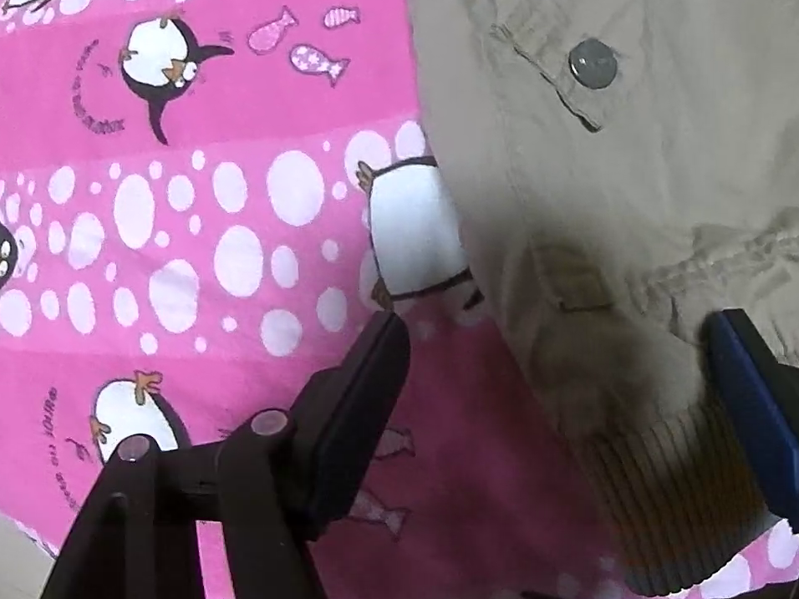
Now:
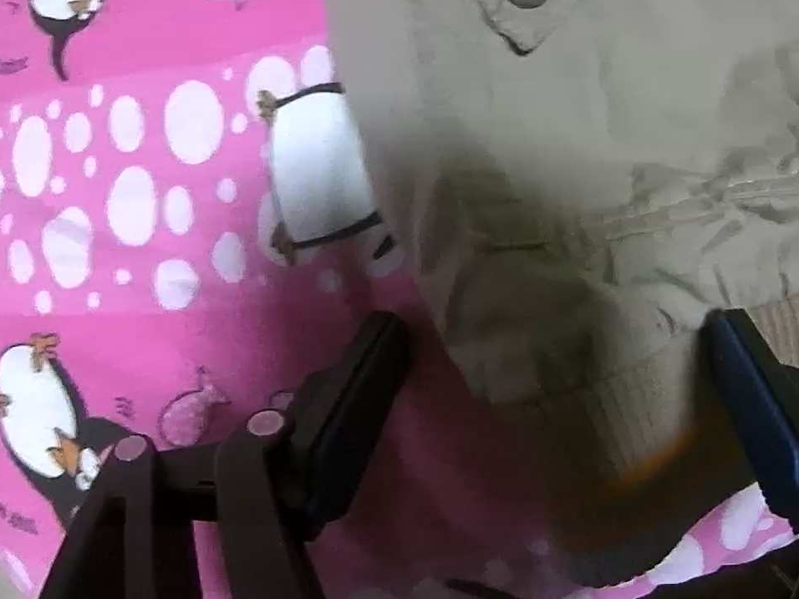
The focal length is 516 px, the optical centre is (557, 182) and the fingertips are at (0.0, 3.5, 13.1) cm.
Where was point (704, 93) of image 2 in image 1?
[755, 160]
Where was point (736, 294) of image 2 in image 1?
[790, 338]
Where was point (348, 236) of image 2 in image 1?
[441, 291]
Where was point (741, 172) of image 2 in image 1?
[787, 228]
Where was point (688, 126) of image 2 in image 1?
[740, 191]
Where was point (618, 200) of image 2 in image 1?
[680, 258]
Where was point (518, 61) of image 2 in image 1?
[590, 138]
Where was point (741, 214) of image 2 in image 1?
[788, 263]
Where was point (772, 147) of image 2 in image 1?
out of view
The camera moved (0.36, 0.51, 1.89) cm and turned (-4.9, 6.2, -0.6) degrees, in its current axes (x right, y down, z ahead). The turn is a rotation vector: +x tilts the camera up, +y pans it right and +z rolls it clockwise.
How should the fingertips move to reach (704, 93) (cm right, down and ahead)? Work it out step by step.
Match in image 1: (755, 160)
Lens distortion: small
With the camera's turn undone = (755, 160) rotated by (4.9, -6.2, 0.6) degrees = (695, 119)
Parallax in y = 119 - 93 = 26 px
Pixels from centre = 119 - 182 = -63 px
Depth = (focal length * move down - pixels from centre * move ahead) / parallax = (516 * 0.51 - (-63) * 1.89) / 26 = (263.16 - (-119.07)) / 26 = 382.23 / 26 = 14.7 cm
Right of the camera: about 4.4 cm
Down from the camera: about -2.6 cm
From the fingertips = (right, down, depth) - fingertips = (4.4, -2.6, 14.7) - (0.0, 3.5, 13.1) = (4.4, -6.1, 1.6) cm
Would the fingertips close on that exact spot? no
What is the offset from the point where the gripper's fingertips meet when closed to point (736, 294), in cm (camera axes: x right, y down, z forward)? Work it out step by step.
Match in image 1: (790, 338)
Lens distortion: too large to triangulate
Estimated depth: about 12.3 cm
Right of the camera: about 4.5 cm
Down from the camera: about 2.8 cm
From the fingertips = (right, down, depth) - fingertips = (4.5, 2.8, 12.3) - (0.0, 3.5, 13.1) = (4.5, -0.7, -0.8) cm
Would the fingertips close on that exact spot? maybe
